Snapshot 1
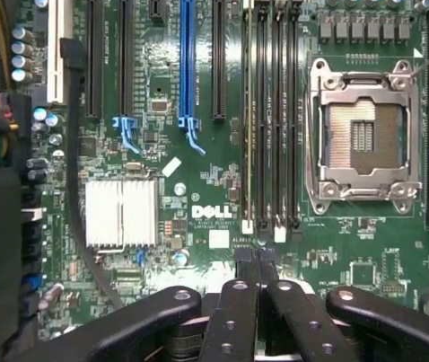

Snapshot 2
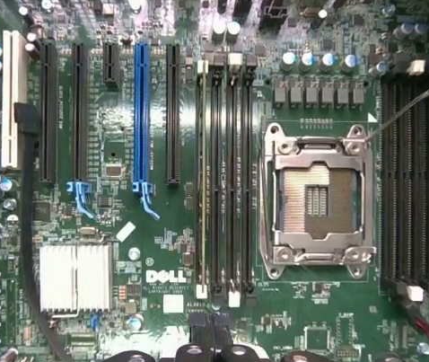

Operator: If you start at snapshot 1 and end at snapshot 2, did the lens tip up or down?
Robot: up
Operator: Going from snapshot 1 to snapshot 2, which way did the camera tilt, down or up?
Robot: up
